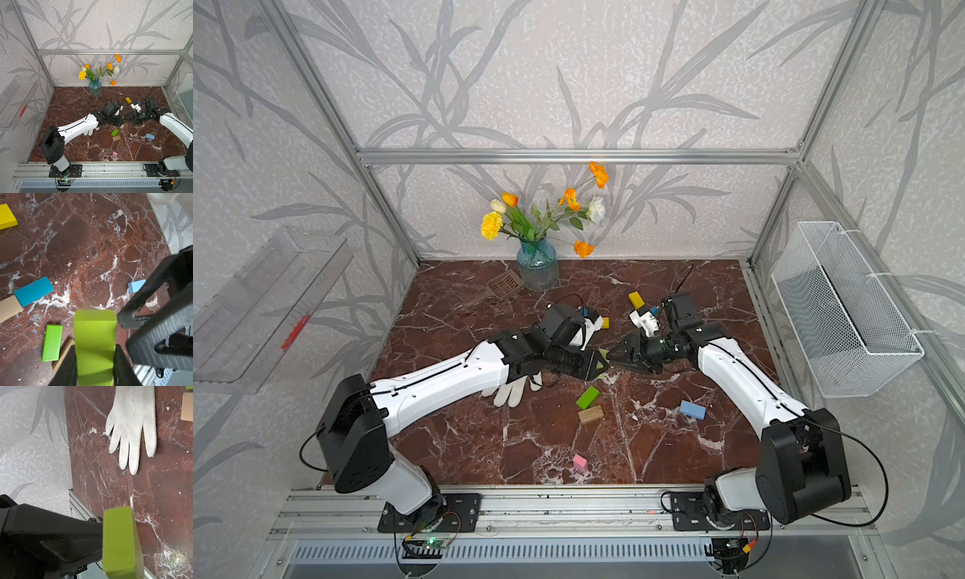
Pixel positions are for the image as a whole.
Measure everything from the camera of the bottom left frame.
<question>Need the closer of the spot at pixel <30, 507> and the white glove at <134, 404> to the camera. Use a full sentence.</question>
<answer>From the camera's viewpoint, the closer of the spot at pixel <30, 507> and the white glove at <134, 404> is the spot at pixel <30, 507>.</answer>
<question>What depth does the camera see the spot at pixel <169, 486> at? Use a full sentence.</question>
<answer>The camera is separated from the spot at pixel <169, 486> by 30.2 cm.</answer>
<question>What distance is the spot at pixel <152, 387> from the camera at? Use a full sentence.</question>
<answer>The camera sees the spot at pixel <152, 387> at a depth of 29.1 cm.</answer>
<question>The spot at pixel <20, 551>: more than 30 cm from the lens or not?</question>
<answer>No.</answer>
<question>Is it the spot at pixel <137, 559> or the spot at pixel <127, 403> that's closer to the camera? Use a full sentence.</question>
<answer>Looking at the spot at pixel <137, 559> and the spot at pixel <127, 403>, what sits nearer the lens is the spot at pixel <137, 559>.</answer>
<question>Where along the depth axis is the spot at pixel <12, 527>, counting from the camera? Use a full sentence.</question>
<answer>The image puts the spot at pixel <12, 527> at a depth of 13.4 cm.</answer>
